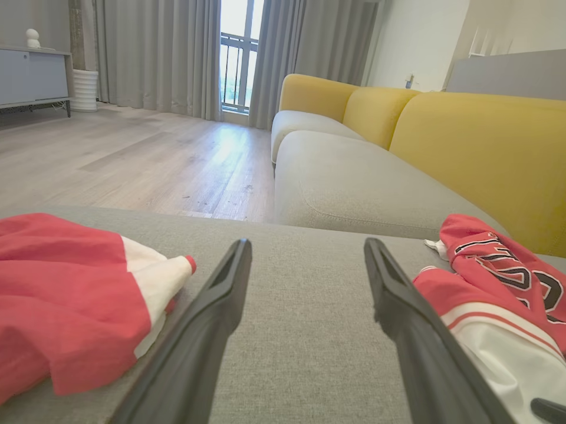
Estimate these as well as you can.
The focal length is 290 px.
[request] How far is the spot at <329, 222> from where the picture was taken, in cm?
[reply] About 59cm.
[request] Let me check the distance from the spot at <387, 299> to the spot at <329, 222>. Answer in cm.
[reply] About 52cm.
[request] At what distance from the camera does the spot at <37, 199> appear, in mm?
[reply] About 1143mm.
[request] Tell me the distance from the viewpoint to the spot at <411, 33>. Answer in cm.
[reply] About 221cm.
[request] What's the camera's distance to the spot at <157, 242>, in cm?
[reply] About 33cm.
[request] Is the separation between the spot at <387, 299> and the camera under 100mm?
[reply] Yes.
